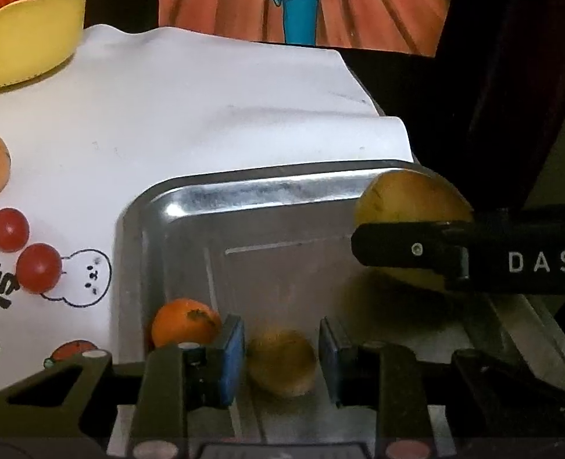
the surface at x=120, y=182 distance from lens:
27 centimetres.
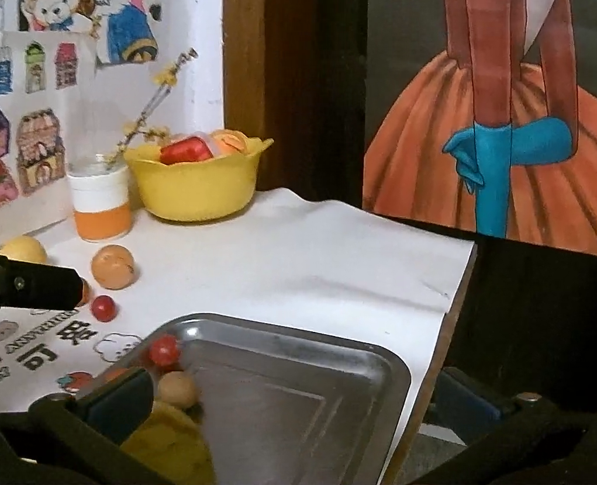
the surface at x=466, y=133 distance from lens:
77 centimetres.
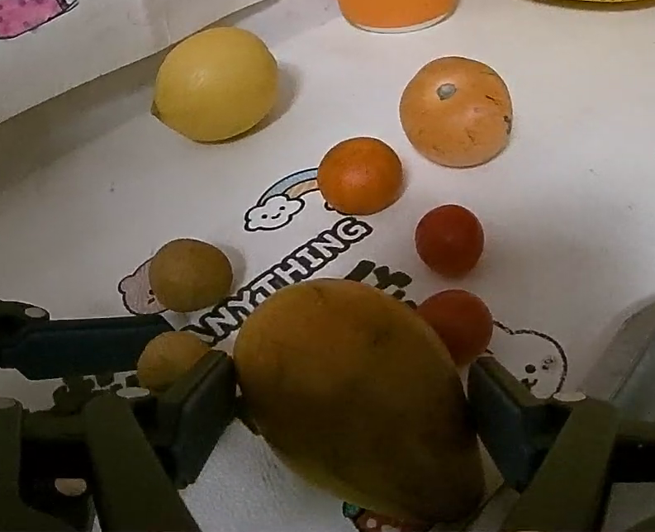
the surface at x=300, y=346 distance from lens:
13 centimetres.
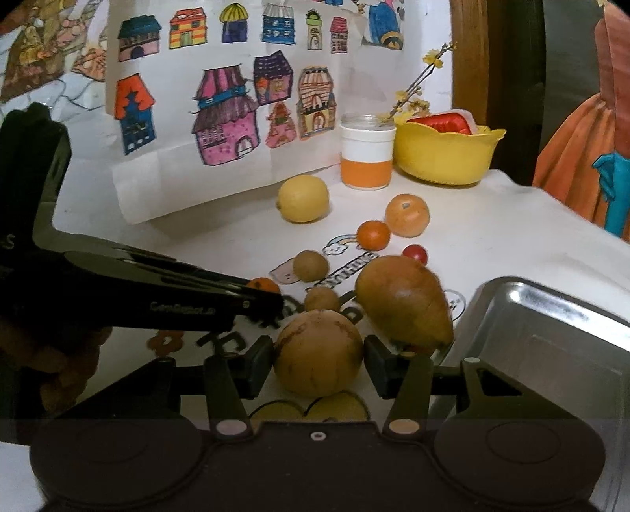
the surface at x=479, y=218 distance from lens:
34 centimetres.
